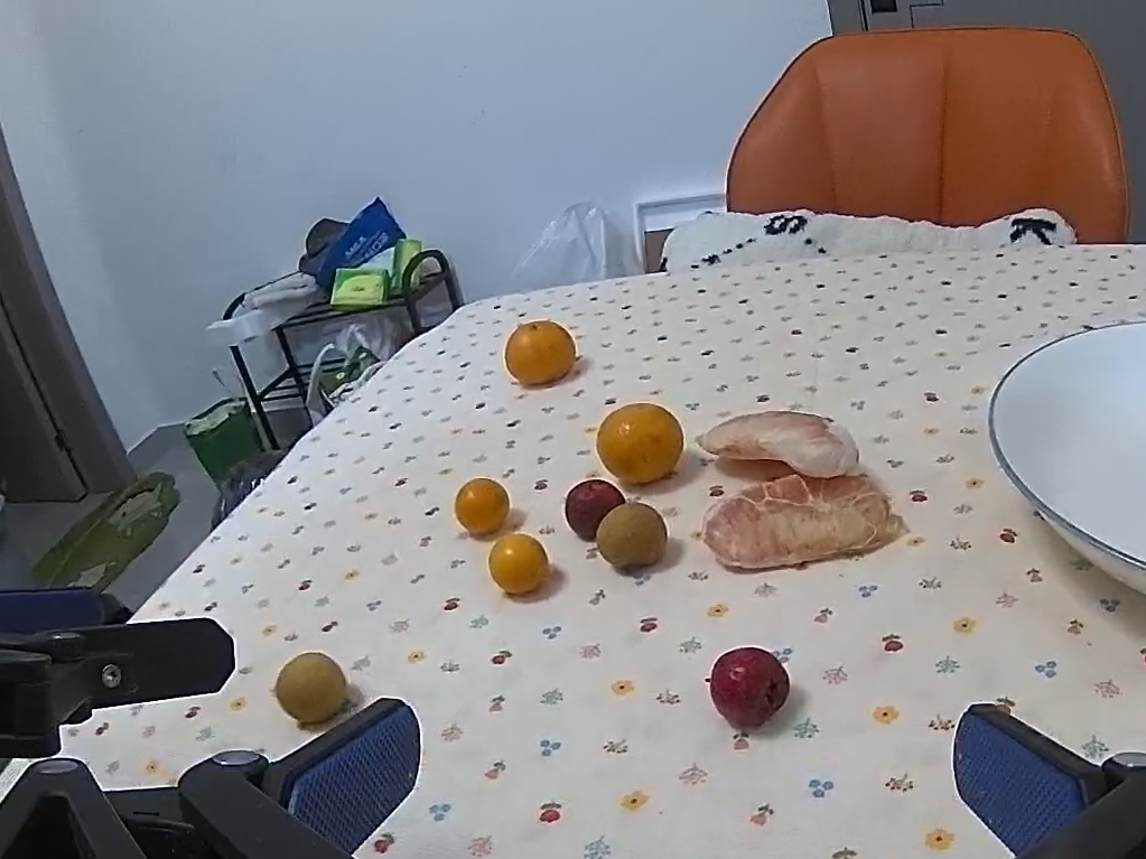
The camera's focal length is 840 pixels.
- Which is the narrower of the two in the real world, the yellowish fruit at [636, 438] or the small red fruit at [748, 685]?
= small red fruit
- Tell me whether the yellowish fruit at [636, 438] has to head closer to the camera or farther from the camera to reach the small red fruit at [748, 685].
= closer
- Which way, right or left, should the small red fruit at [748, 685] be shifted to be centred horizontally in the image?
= left
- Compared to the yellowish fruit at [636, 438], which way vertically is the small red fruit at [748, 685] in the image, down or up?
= down
